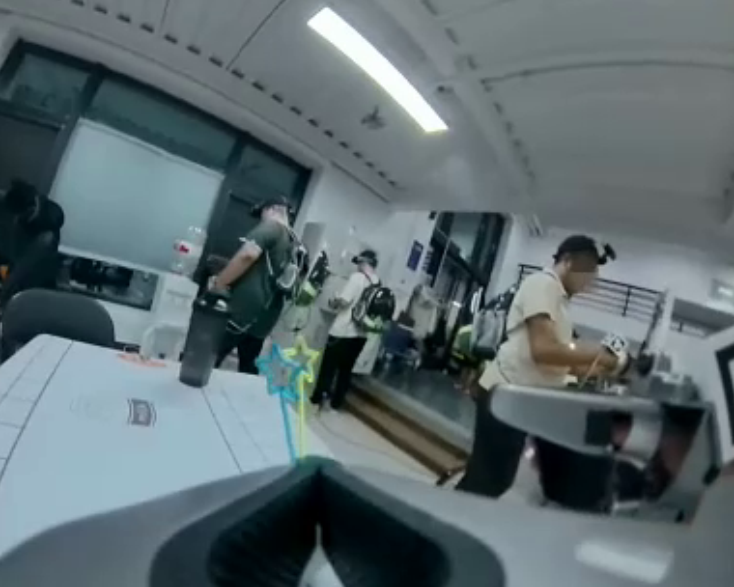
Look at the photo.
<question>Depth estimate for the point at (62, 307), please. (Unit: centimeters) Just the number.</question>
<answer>72.0</answer>
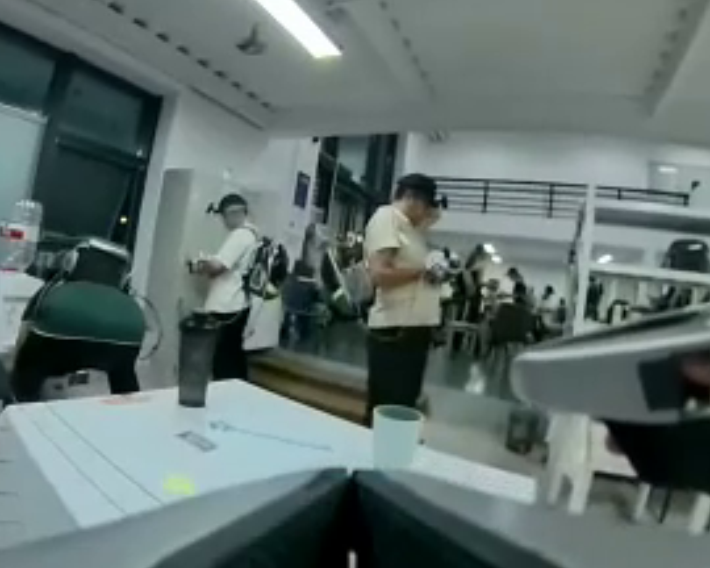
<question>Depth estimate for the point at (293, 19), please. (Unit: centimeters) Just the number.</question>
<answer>197.0</answer>
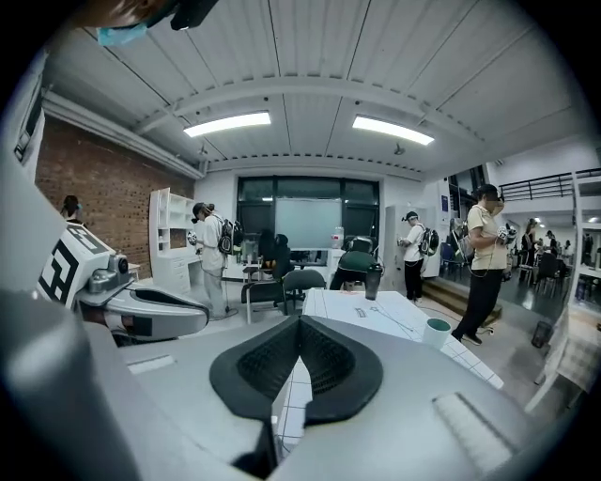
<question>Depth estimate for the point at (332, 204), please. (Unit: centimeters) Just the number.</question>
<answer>338.1</answer>
